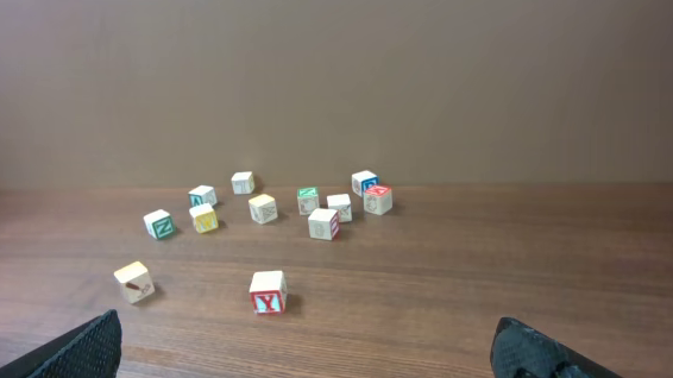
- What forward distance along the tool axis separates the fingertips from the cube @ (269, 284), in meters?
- Close to 0.236 m.
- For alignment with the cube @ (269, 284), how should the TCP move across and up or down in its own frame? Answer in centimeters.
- It's 3.8 cm to the left and 16.8 cm down in the gripper's frame.
